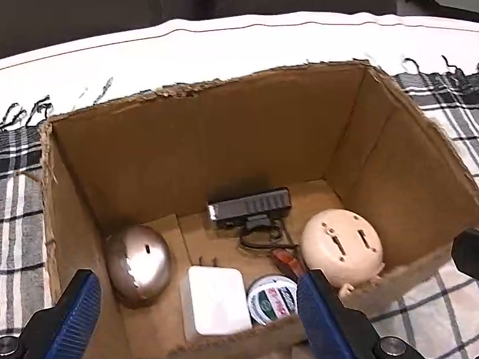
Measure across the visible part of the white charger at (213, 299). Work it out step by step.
True size ≈ 4.8 cm
Endpoints: (182, 304), (246, 294)
Size in pixels = √((246 − 182)² + (304 − 294)²) = 65 px
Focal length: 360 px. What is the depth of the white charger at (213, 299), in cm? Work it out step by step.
Distance = focal length × true size / size in pixels = 360 × 4.8 / 65 = 26.6 cm
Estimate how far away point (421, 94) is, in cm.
44.3
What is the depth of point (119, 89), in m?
0.445
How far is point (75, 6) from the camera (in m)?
0.509
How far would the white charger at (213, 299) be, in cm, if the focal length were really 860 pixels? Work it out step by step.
Distance = focal length × true size / size in pixels = 860 × 4.8 / 65 = 63.5 cm
